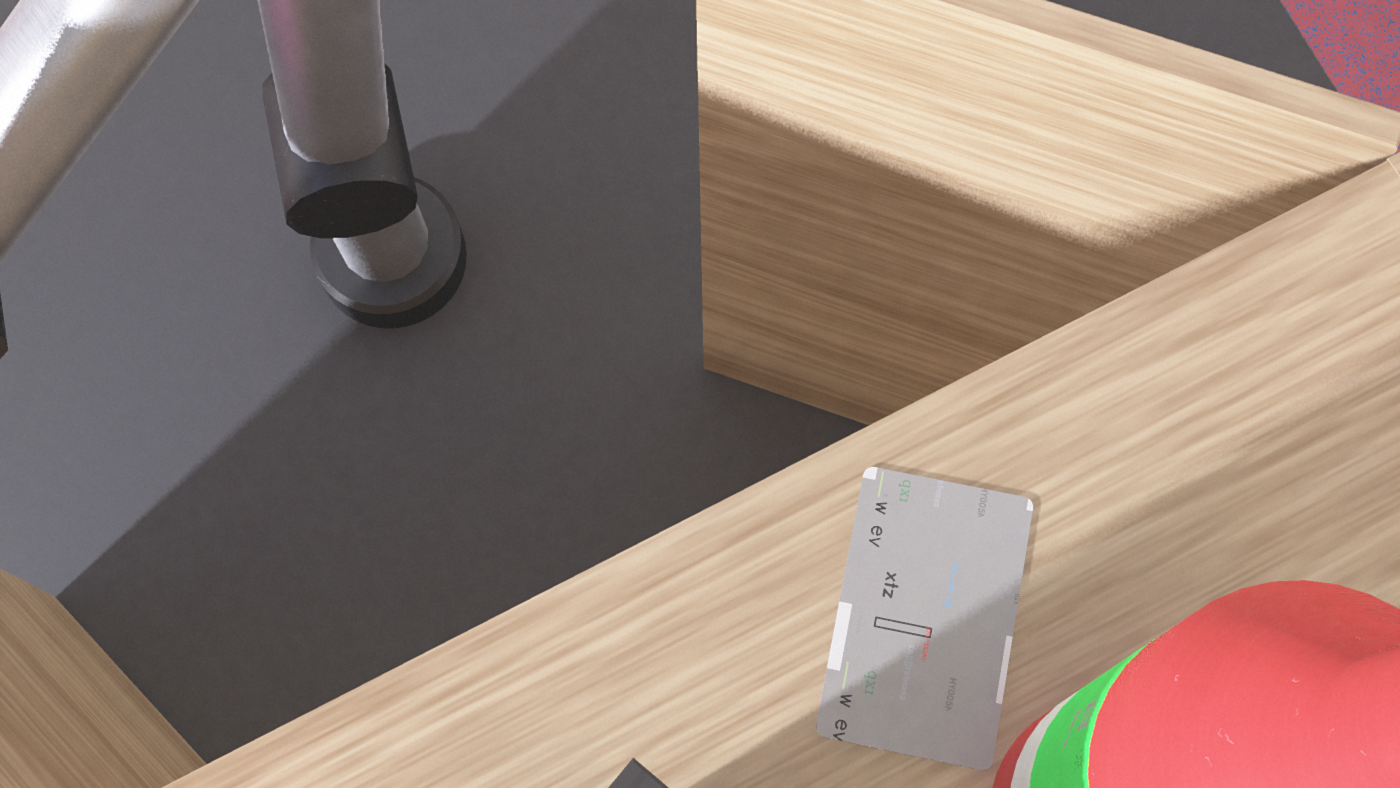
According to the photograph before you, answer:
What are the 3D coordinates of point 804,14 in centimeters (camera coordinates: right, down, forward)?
(3.8, -13.8, 65.8)

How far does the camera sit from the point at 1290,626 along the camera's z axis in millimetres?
341

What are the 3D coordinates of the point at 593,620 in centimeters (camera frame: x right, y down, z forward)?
(-3.3, 7.0, 55.7)

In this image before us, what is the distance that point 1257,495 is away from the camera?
567 mm

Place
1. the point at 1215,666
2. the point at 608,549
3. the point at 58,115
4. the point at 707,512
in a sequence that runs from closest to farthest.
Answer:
1. the point at 1215,666
2. the point at 707,512
3. the point at 58,115
4. the point at 608,549

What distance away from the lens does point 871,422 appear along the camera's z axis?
3.596 feet

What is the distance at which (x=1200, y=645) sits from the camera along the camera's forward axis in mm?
356

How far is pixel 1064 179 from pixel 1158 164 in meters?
0.047

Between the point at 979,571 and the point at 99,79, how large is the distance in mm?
400

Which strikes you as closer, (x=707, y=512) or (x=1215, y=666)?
(x=1215, y=666)

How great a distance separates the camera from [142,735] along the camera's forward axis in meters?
0.946

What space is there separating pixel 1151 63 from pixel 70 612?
74.5 centimetres

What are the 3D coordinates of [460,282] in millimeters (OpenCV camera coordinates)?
(-150, -70, 1130)

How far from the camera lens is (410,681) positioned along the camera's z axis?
0.552 metres

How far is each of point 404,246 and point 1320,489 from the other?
24.85 inches

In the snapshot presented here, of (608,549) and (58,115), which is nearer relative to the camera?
(58,115)

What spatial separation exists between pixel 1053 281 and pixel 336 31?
0.340m

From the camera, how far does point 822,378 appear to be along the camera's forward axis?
1050 millimetres

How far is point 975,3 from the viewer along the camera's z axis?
2.026 ft

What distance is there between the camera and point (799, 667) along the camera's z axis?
0.553m

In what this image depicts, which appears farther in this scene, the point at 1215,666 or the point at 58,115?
the point at 58,115

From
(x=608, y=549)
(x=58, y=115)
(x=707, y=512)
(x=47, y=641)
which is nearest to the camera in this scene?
(x=707, y=512)

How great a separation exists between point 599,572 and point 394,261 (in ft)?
1.803
